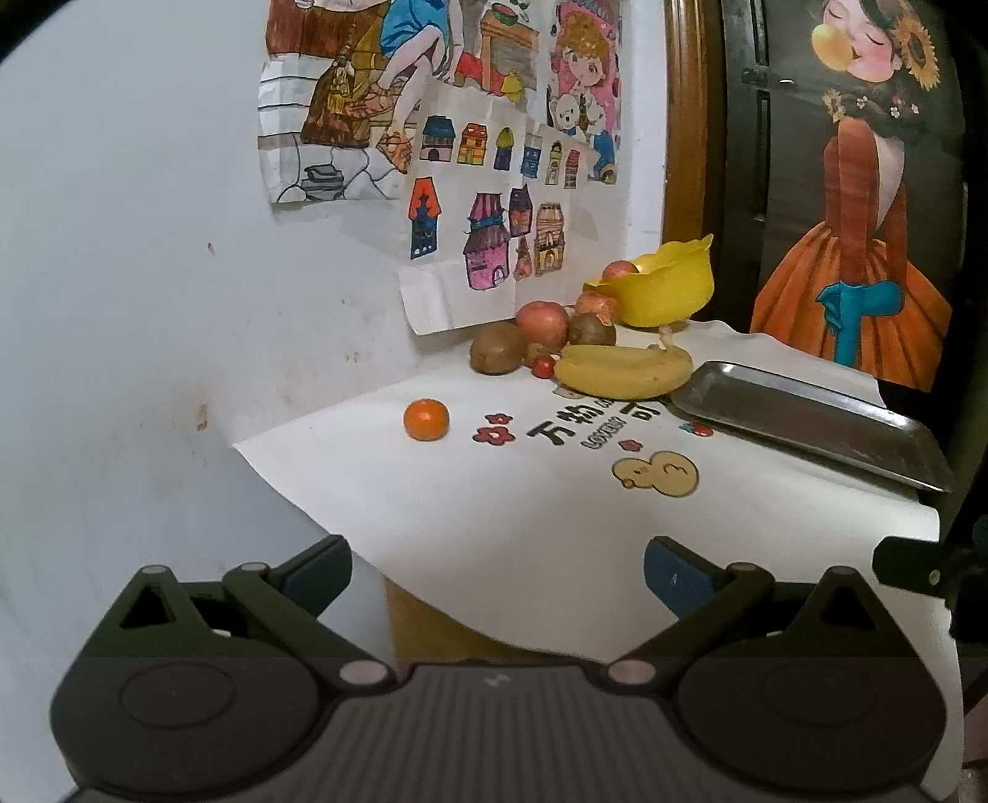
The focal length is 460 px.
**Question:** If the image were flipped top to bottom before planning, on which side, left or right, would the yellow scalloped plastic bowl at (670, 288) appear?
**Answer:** right

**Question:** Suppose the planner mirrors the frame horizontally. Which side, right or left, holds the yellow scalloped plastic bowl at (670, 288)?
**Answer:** left

